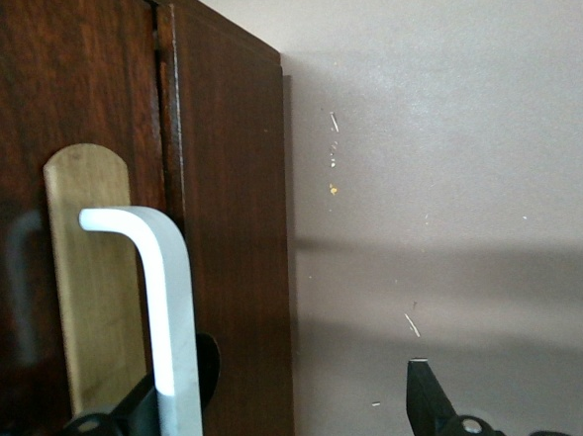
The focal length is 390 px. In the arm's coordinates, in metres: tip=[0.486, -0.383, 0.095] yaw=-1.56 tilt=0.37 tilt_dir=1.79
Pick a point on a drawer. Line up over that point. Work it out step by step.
Drawer: pixel (223, 230)
Going straight down, the gripper lands at: (359, 291)
Gap right in the picture ≈ -0.046 m
Gap up in the picture ≈ 0.055 m
Picture right, in the arm's axes = (cos(yaw), sin(yaw)) = (cos(-1.56), sin(-1.56)) = (0.011, -1.000)
Picture up, in the arm's axes = (-sin(yaw), cos(yaw)) = (1.000, 0.011)
Move = gap right * picture right + gap up * picture up = -0.046 * (0.011, -1.000) + 0.055 * (1.000, 0.011) = (0.054, 0.047) m
Goal = tip + move = (0.486, -0.383) + (0.054, 0.047) = (0.540, -0.336) m
Length of the move = sqrt(0.054^2 + 0.047^2) = 0.072 m
Already lined up (within 0.02 m)? 0.072 >= 0.02, so no
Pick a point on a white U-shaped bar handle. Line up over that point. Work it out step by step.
White U-shaped bar handle: pixel (163, 319)
Going straight down, the gripper lands at: (359, 291)
Gap right in the picture ≈ -0.019 m
Gap up in the picture ≈ 0.041 m, ignoring height (the point only appears below the landing spot because of the viewpoint)
Picture right, in the arm's axes = (cos(yaw), sin(yaw)) = (cos(-1.56), sin(-1.56)) = (0.011, -1.000)
Picture up, in the arm's axes = (-sin(yaw), cos(yaw)) = (1.000, 0.011)
Move = gap right * picture right + gap up * picture up = -0.019 * (0.011, -1.000) + 0.041 * (1.000, 0.011) = (0.041, 0.019) m
Goal = tip + move = (0.486, -0.383) + (0.041, 0.019) = (0.527, -0.364) m
Length of the move = sqrt(0.041^2 + 0.019^2) = 0.045 m
Already lined up (within 0.02 m)? 0.045 >= 0.02, so no
